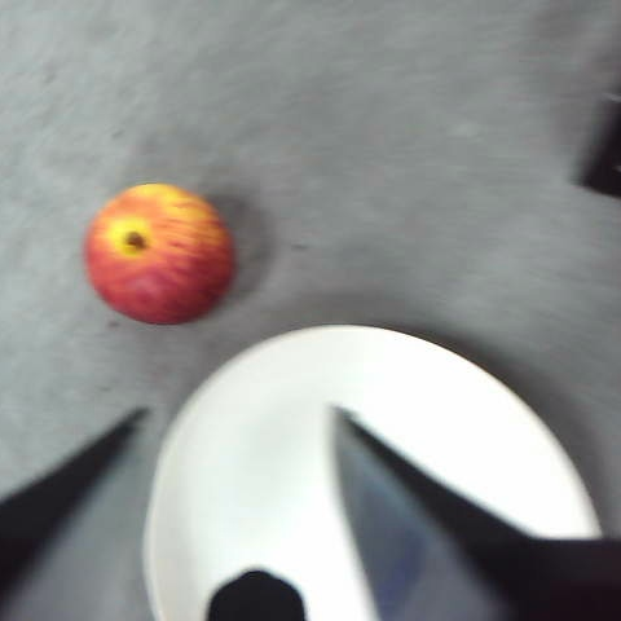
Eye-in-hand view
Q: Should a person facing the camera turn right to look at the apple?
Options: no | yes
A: yes
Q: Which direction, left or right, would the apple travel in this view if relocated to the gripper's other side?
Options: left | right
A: right
